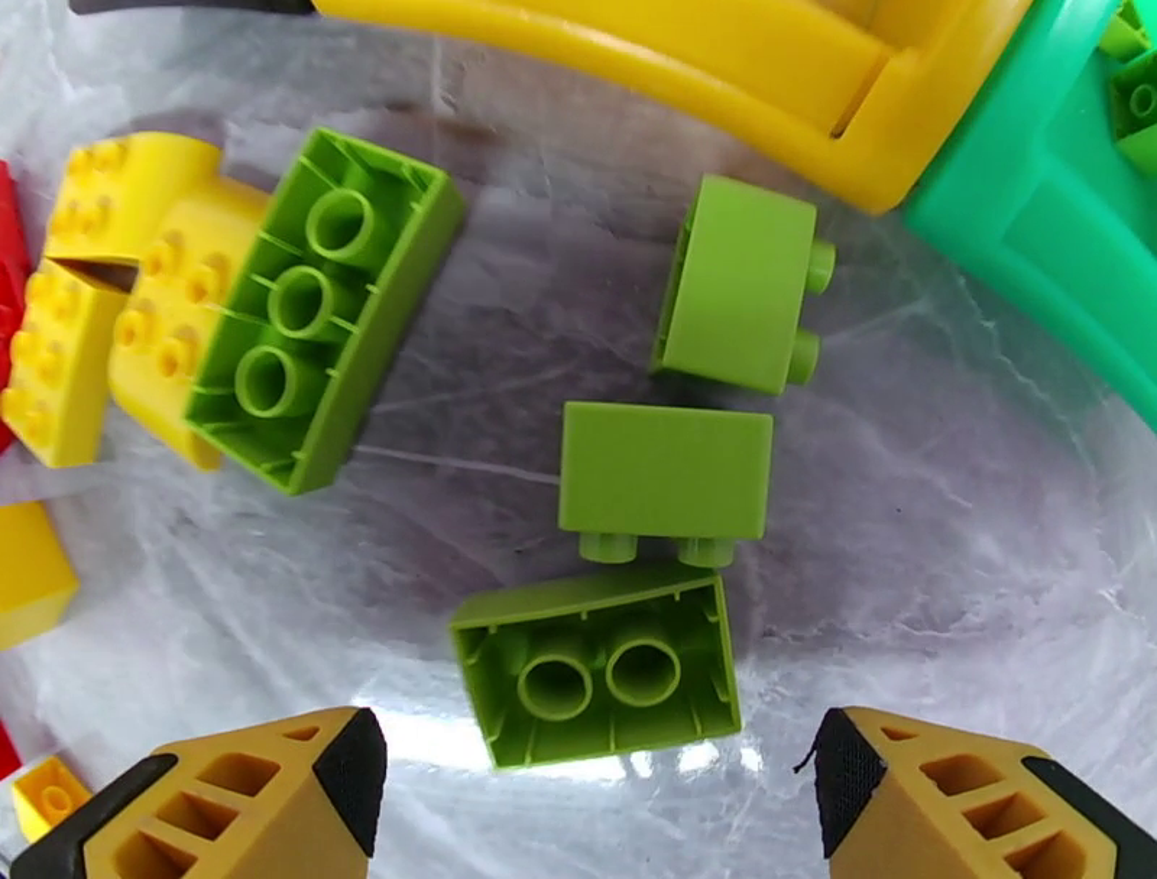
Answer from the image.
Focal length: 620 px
Query: What's the camera's distance to the square green brick located at (648, 472)? Reply in plain English.
Result: I'd estimate 8.9 centimetres.
Query: What's the camera's distance to the green lego located at (363, 221)? Reply in plain English.
Result: I'd estimate 10.6 centimetres.
Query: How wide does the hand have to open to take the square green brick located at (648, 472)? Reply in plain English.
Result: Somewhere near 1.9 centimetres.
Query: The square green brick located at (648, 472), length end to end? Reply in plain English.
Result: 3.1 centimetres.
